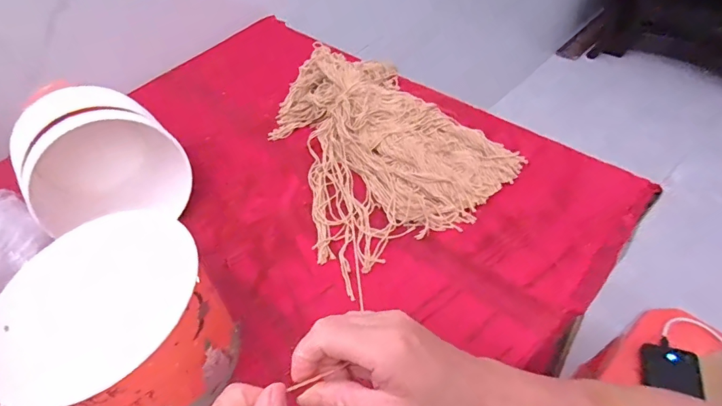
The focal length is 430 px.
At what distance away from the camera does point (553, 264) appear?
0.45m

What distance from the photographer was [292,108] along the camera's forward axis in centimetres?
65.2

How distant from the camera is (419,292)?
0.45 m

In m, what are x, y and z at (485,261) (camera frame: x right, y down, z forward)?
(0.132, 0.062, 0.457)

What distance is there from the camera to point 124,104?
530mm

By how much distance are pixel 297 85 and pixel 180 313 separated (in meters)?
0.44

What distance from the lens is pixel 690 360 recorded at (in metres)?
0.64

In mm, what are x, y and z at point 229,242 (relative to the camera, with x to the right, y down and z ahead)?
(-165, 49, 542)

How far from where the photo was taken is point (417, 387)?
0.25 meters

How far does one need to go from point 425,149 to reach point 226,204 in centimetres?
27.3

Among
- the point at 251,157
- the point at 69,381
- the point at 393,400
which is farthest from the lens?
the point at 251,157

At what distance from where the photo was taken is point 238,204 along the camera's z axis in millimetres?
576

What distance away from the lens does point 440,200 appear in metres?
0.49

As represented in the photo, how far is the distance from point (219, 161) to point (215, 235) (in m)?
0.14

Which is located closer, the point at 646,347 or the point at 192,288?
the point at 192,288

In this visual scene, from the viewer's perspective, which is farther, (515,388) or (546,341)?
(546,341)

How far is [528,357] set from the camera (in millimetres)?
389

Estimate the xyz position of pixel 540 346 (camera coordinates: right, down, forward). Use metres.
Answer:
(0.163, 0.130, 0.391)

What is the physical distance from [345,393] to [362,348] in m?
0.03

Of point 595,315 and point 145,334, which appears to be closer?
point 145,334

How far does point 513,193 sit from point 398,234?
0.476 ft

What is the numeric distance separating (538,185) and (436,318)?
0.20m

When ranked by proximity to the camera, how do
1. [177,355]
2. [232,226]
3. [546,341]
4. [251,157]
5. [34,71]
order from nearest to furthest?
[177,355] → [546,341] → [232,226] → [251,157] → [34,71]
